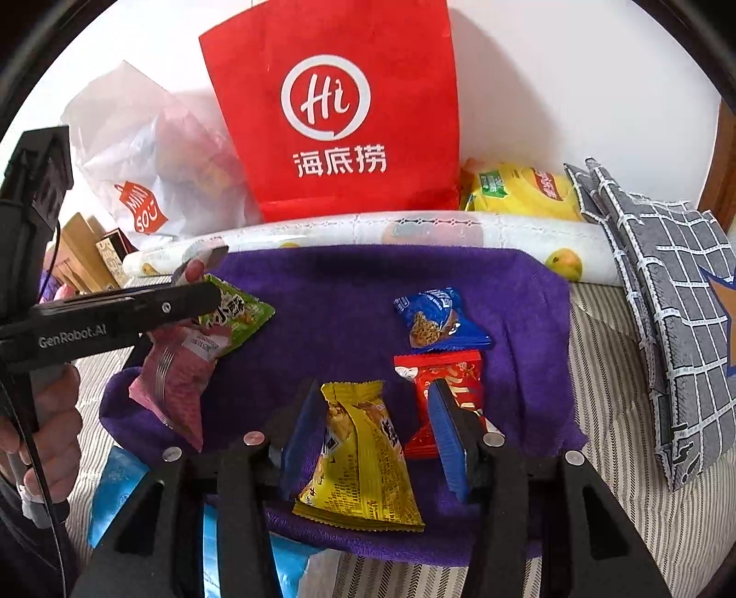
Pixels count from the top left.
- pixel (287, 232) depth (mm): 246
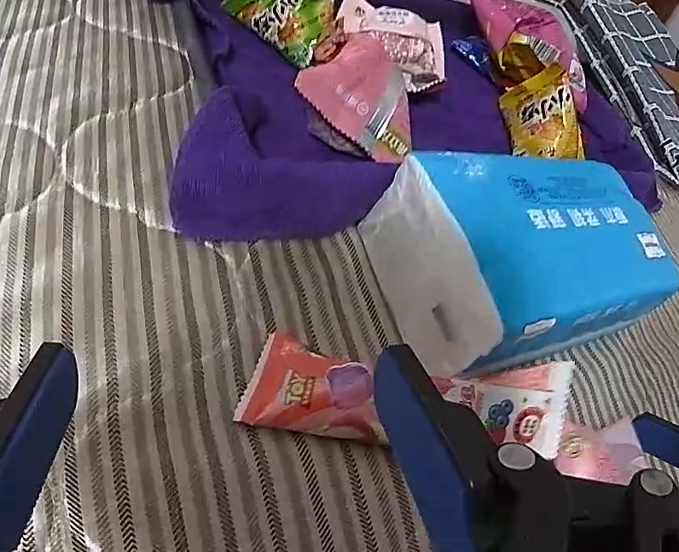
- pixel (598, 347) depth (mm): 270
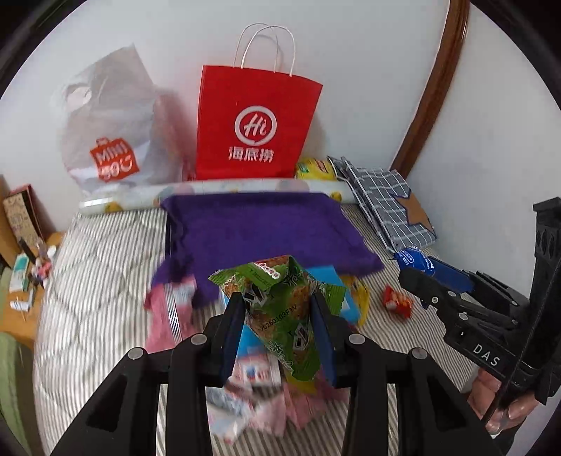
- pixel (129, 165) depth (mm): 310
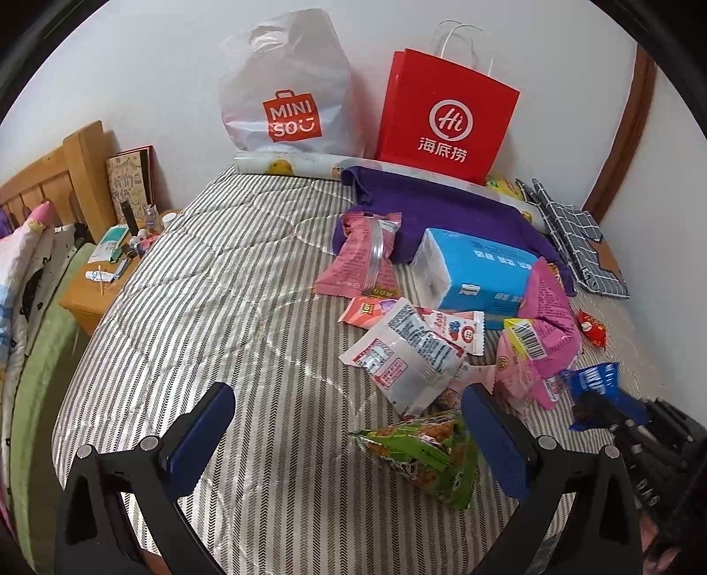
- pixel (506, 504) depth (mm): 134
